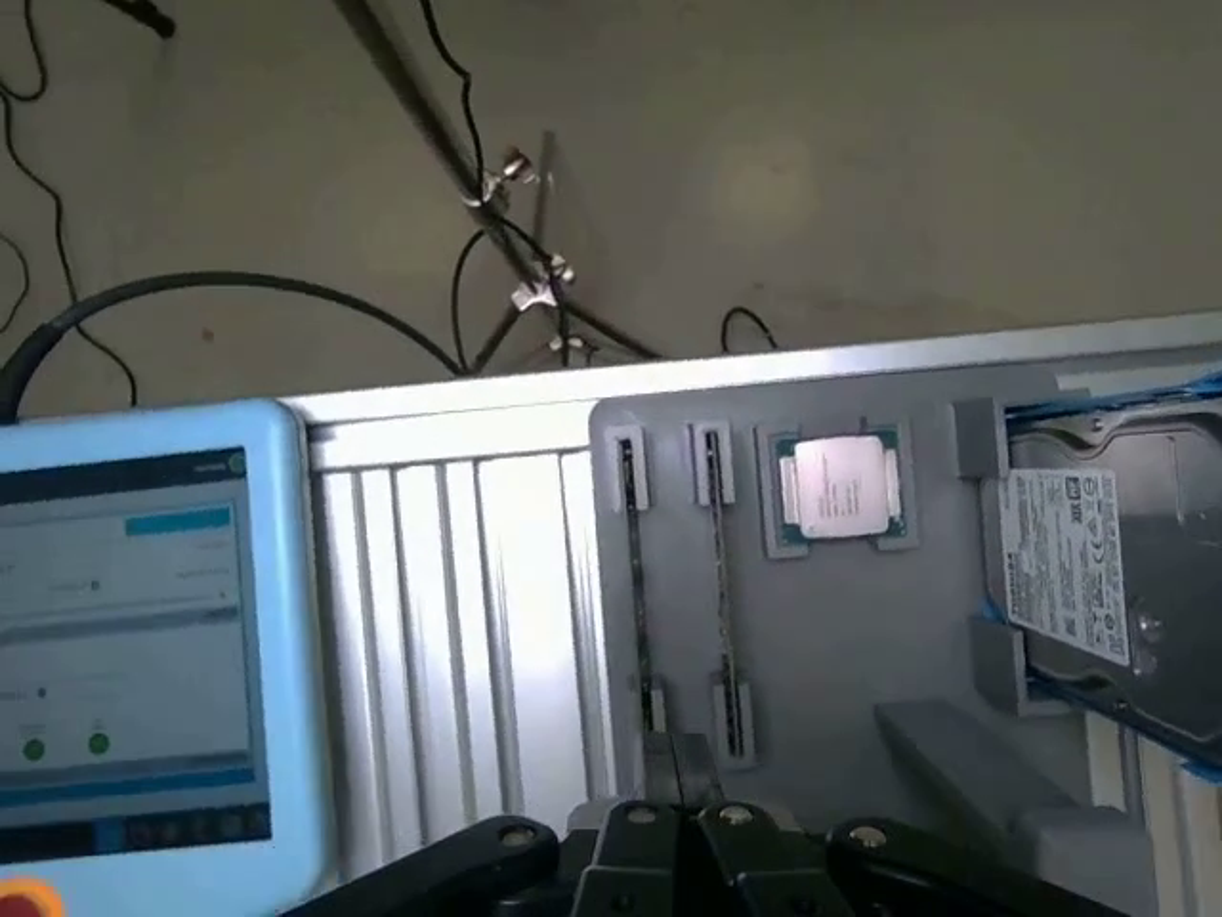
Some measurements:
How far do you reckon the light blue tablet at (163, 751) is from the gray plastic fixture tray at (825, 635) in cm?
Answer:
around 28.8 cm
